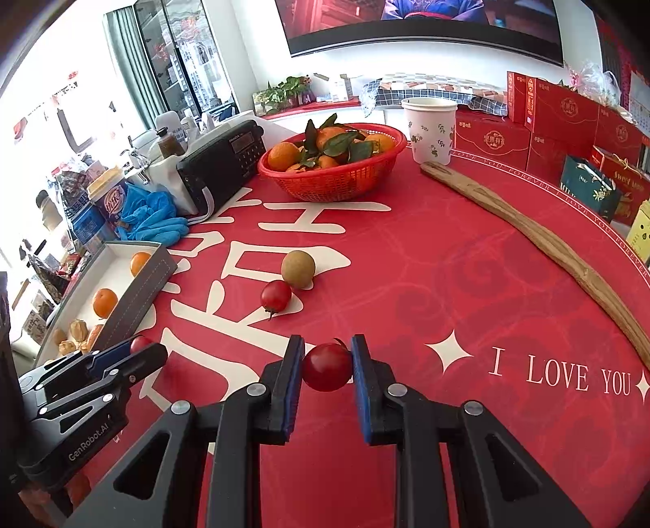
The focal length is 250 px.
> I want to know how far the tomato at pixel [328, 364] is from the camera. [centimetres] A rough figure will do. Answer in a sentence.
The tomato at pixel [328, 364] has a depth from the camera of 10 cm.
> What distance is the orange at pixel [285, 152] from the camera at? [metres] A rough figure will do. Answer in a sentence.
The orange at pixel [285, 152] lies at roughly 0.25 m from the camera.
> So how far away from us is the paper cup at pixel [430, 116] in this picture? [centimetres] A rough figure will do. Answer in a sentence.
The paper cup at pixel [430, 116] appears at a camera distance of 23 cm.
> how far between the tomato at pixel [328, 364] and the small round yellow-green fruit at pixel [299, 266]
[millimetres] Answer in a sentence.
Measured point to point, the tomato at pixel [328, 364] and the small round yellow-green fruit at pixel [299, 266] are 86 mm apart.
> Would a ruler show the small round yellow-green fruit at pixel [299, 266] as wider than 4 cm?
No
